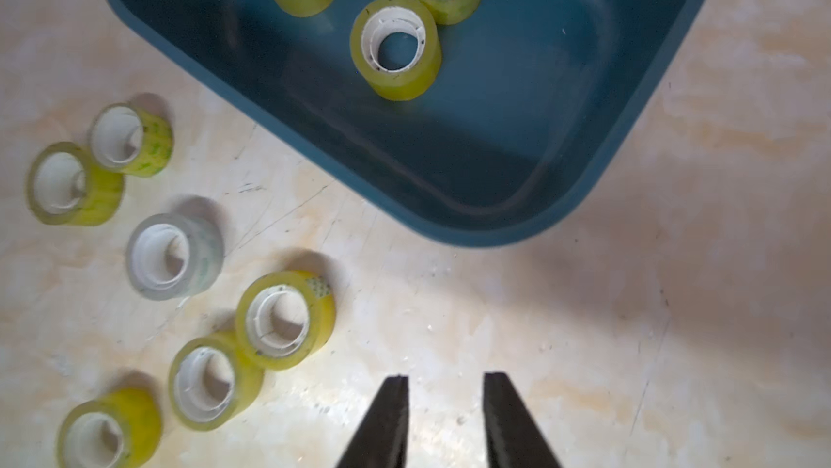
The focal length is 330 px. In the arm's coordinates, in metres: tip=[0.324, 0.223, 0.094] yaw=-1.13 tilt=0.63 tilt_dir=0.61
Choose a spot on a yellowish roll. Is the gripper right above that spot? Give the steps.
Yellowish roll: pixel (111, 430)
Where the gripper would land: (459, 341)
Error right in the image ≈ -0.212 m
Error up in the image ≈ -0.055 m
Image right, in the arm's axes = (cos(yaw), sin(yaw)) = (cos(-1.13), sin(-1.13)) = (0.427, -0.904)
Image up, in the arm's axes = (-sin(yaw), cos(yaw)) = (0.904, 0.427)
Move = error right * image right + error up * image up = -0.212 * (0.427, -0.904) + (-0.055) * (0.904, 0.427) = (-0.140, 0.168) m
Goal = tip + move = (0.324, 0.223) + (-0.140, 0.168) = (0.184, 0.391) m
Length of the move = sqrt((-0.140)^2 + 0.168^2) = 0.219 m
Lined up (within 0.02 m)? 0.219 >= 0.02, so no
